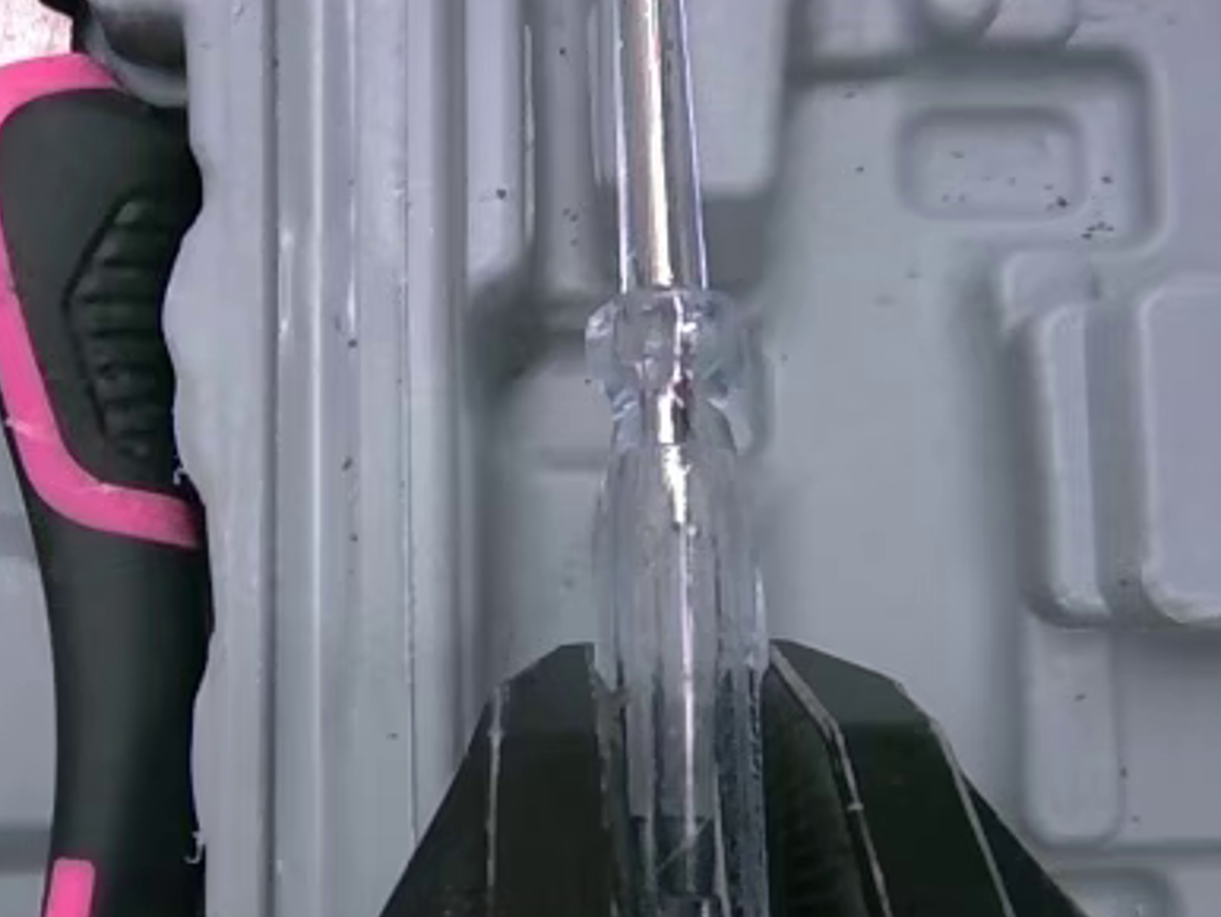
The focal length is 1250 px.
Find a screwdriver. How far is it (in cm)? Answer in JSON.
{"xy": [669, 346], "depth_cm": 10.2}
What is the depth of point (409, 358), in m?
0.103
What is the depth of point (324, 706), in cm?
10.1
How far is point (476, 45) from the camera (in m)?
0.105
